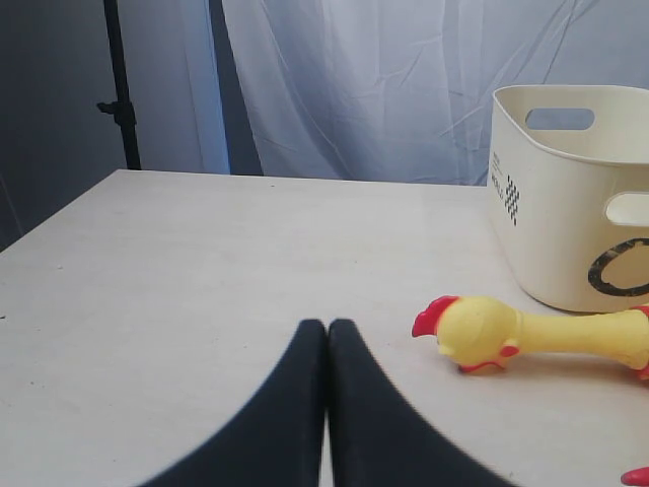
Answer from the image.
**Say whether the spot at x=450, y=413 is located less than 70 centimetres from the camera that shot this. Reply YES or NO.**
YES

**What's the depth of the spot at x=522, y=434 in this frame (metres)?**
approximately 0.332 metres

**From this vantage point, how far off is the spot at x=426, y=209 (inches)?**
approximately 24.5 inches

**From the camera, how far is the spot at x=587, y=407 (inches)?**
approximately 13.8 inches

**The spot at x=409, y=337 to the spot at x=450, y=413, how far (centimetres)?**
approximately 7.9 centimetres

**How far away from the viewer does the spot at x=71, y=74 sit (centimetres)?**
approximately 100.4 centimetres

